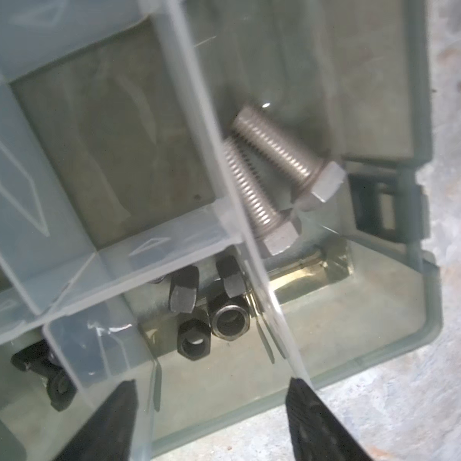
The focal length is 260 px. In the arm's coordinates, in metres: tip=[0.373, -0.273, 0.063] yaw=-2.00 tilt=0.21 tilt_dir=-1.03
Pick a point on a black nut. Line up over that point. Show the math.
Black nut: at (194, 332)
Going straight down, the gripper lands at: (198, 318)
Error right in the picture ≈ -0.003 m
Error up in the picture ≈ -0.005 m
Picture right, in the arm's axes = (cos(yaw), sin(yaw)) = (cos(-2.00), sin(-2.00)) = (-0.416, -0.909)
Picture up, in the arm's axes = (-sin(yaw), cos(yaw)) = (0.909, -0.416)
Move = error right · picture right + error up · picture up = -0.003 · (-0.416, -0.909) + (-0.005) · (0.909, -0.416) = (-0.003, 0.005) m
New position = tip + move = (0.373, -0.273) + (-0.003, 0.005) = (0.370, -0.268) m
Length of the move = √((-0.003)² + 0.005²) = 0.006 m
Lined up to begin with (within 0.02 m)? 0.006 < 0.02, so yes
